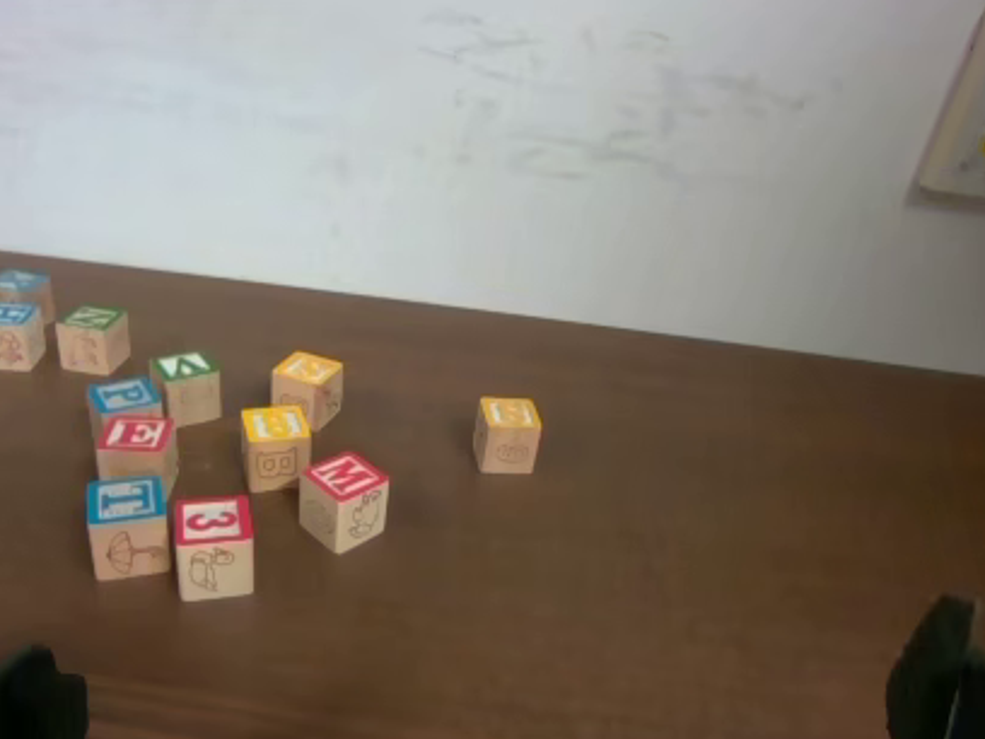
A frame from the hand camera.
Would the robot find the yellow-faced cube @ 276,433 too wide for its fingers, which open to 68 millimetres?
no
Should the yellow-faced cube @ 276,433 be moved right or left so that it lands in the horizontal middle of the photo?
right
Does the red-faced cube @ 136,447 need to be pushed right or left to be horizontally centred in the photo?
right
